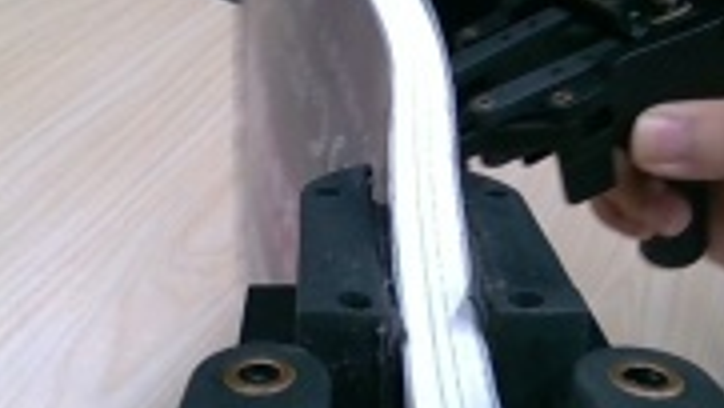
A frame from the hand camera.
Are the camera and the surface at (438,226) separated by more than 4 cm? yes
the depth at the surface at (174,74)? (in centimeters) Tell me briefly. The surface at (174,74) sits 52.8 cm from the camera.
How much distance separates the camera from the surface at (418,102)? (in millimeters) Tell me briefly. In this image, the depth of the surface at (418,102) is roughly 95 mm.
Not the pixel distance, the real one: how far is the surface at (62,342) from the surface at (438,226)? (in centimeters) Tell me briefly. The straight-line distance between the surface at (62,342) and the surface at (438,226) is 32.4 cm.
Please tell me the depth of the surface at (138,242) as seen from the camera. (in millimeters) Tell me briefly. The surface at (138,242) lies at roughly 425 mm from the camera.
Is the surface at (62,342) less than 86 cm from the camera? yes
